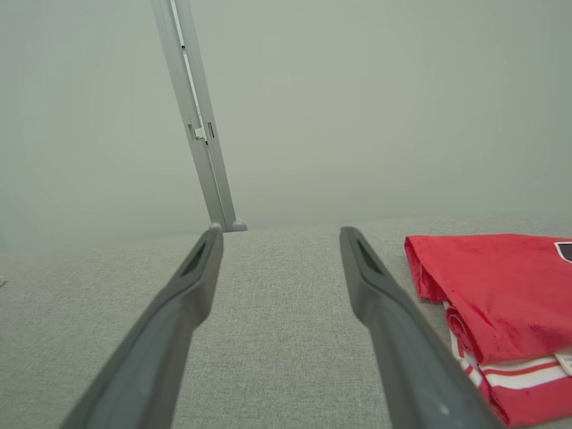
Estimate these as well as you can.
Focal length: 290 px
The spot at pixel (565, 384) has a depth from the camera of 198 millimetres.
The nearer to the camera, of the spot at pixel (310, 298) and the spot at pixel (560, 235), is the spot at pixel (310, 298).
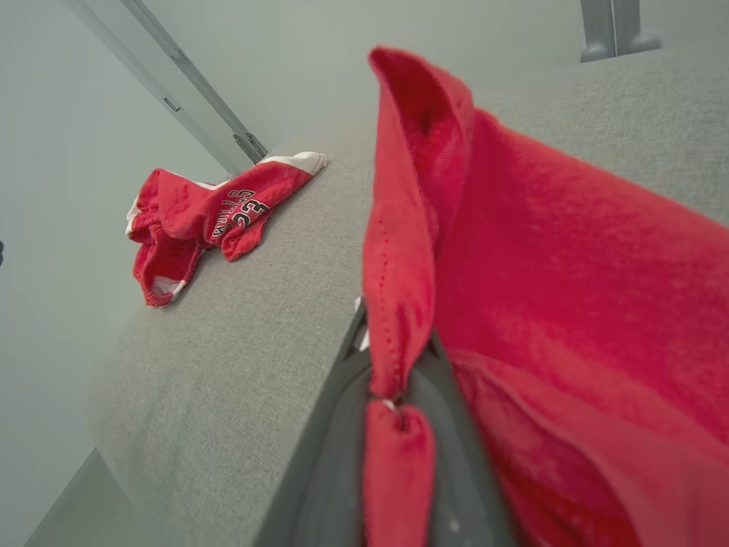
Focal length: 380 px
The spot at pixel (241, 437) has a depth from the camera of 260 millimetres.
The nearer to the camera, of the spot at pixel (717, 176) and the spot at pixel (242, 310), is the spot at pixel (717, 176).
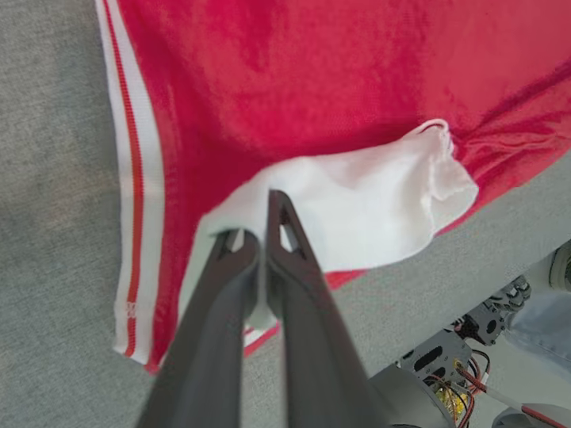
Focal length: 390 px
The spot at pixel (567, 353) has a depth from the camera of 791 millimetres.
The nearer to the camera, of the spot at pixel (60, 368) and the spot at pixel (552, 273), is the spot at pixel (60, 368).
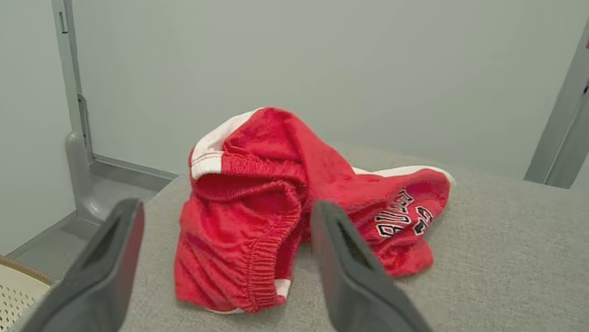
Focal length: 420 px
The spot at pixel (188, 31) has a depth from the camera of 866 millimetres.
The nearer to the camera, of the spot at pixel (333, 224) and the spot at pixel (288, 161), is the spot at pixel (333, 224).
